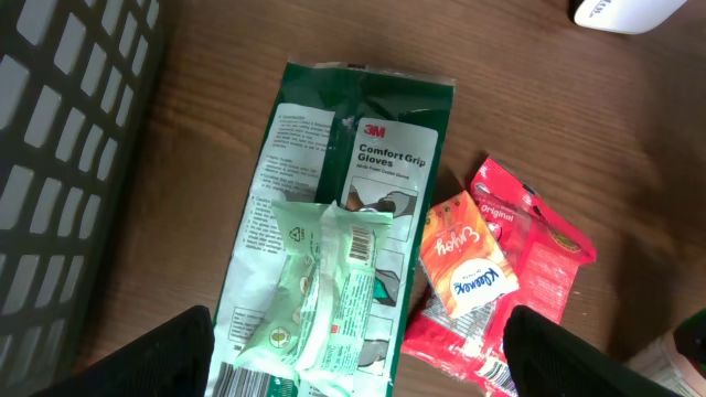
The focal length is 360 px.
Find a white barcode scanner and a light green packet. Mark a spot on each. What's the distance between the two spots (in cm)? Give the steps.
White barcode scanner: pixel (631, 17), depth ≈ 33.2 cm
Light green packet: pixel (305, 345), depth ≈ 21.6 cm
Difference in the image plane ≈ 38.9 cm
Depth difference = 33.2 − 21.6 = 11.6 cm
Straight-line distance = √(difference in the image plane² + depth difference²) = √(38.9² + 11.6²) = 40.6 cm
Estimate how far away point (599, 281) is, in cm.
30.4
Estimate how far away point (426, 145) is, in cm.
26.8
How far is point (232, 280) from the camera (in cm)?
25.6
